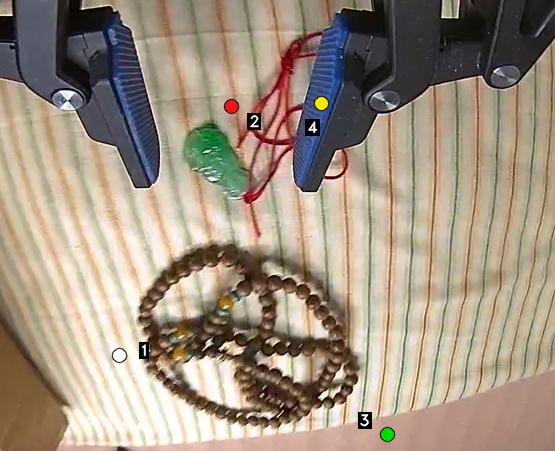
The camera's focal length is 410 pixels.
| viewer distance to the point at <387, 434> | 22.2cm |
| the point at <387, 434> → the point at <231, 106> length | 20.4cm |
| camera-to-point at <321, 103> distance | 8.9cm |
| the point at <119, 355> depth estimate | 19.4cm |
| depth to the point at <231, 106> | 14.5cm |
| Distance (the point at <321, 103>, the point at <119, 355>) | 16.8cm |
